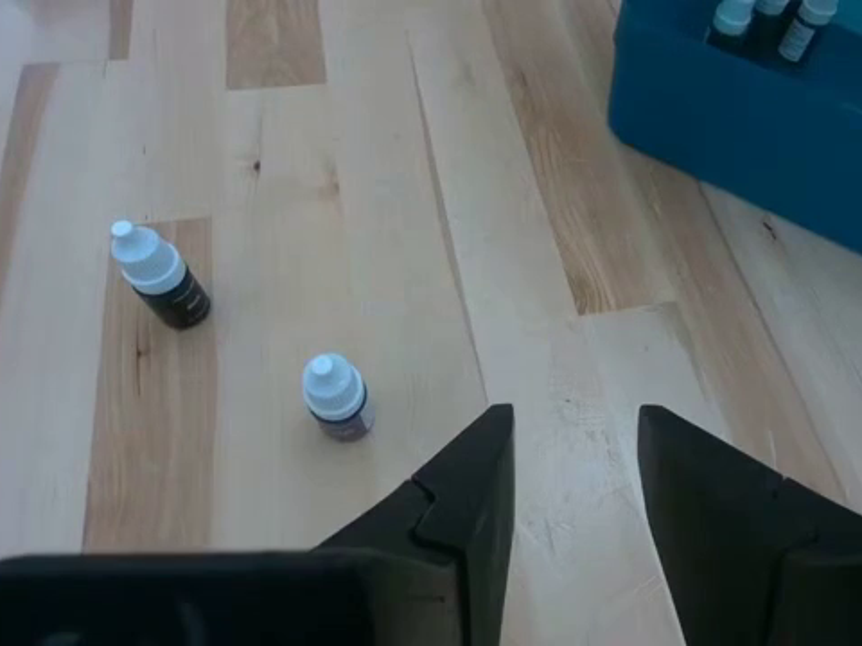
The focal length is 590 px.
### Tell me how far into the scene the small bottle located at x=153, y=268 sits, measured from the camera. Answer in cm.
about 18.6 centimetres

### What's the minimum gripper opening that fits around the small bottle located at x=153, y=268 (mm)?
about 17 millimetres

